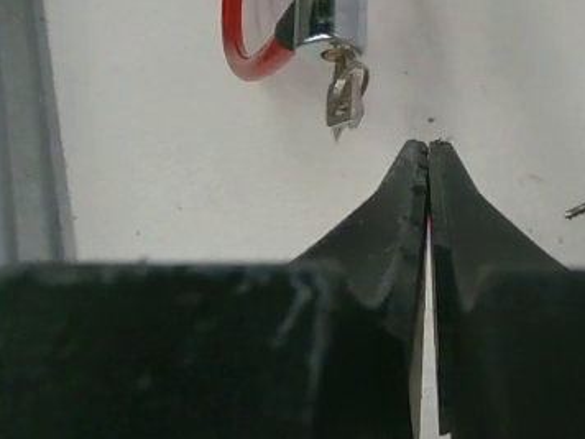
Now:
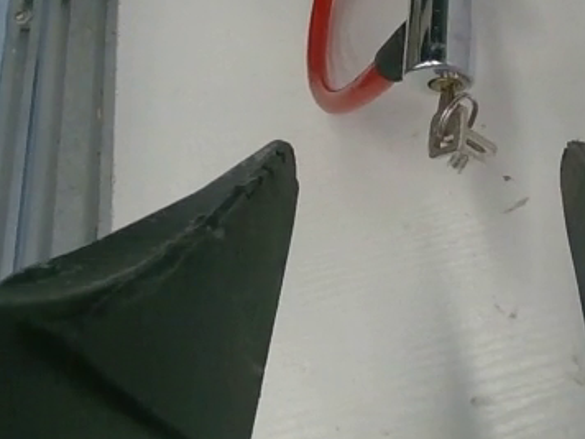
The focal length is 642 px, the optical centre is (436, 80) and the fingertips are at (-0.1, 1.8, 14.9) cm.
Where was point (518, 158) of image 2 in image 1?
[441, 100]
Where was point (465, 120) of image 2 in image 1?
[357, 88]
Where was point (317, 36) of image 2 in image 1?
[230, 8]
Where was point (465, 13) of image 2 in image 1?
out of view
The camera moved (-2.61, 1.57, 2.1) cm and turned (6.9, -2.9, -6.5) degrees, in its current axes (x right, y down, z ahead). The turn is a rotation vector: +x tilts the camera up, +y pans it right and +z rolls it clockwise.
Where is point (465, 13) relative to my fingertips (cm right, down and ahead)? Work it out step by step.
Match in image 1: out of view, so can't triangulate
Depth by eye ~ 22.0 cm
Right of the camera = (x - centre x) * depth / focal length = (465 - 436) * 22.0 / 642 = 1.0 cm
Down from the camera = (y - centre y) * depth / focal length = (13 - 80) * 22.0 / 642 = -2.3 cm
From the fingertips = (right, down, depth) - fingertips = (1.0, -2.3, 22.0) - (-0.1, 1.8, 14.9) = (1.1, -4.1, 7.1) cm
Between the fingers? no
